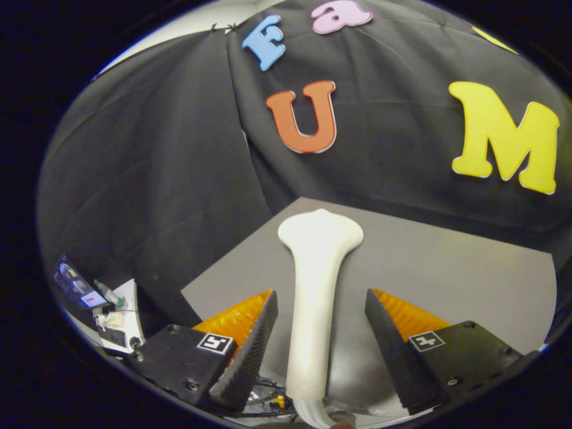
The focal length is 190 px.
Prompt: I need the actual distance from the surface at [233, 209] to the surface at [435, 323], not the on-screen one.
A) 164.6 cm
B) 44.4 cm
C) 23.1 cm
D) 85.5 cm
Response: D

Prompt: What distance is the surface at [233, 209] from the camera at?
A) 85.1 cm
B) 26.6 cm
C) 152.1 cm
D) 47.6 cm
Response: A

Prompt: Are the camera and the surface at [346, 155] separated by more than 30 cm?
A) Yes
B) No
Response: A

